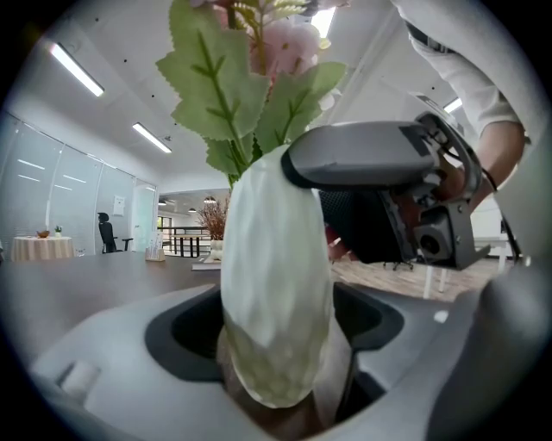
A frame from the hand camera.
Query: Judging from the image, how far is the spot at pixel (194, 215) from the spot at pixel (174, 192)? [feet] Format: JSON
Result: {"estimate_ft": 5.0}
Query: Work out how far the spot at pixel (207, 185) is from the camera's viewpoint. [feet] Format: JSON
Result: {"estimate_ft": 11.5}
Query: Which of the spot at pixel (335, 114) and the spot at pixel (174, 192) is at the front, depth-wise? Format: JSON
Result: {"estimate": "spot at pixel (335, 114)"}
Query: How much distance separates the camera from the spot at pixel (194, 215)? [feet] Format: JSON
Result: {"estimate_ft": 15.6}
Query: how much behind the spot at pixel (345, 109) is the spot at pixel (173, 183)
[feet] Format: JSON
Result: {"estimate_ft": 4.2}
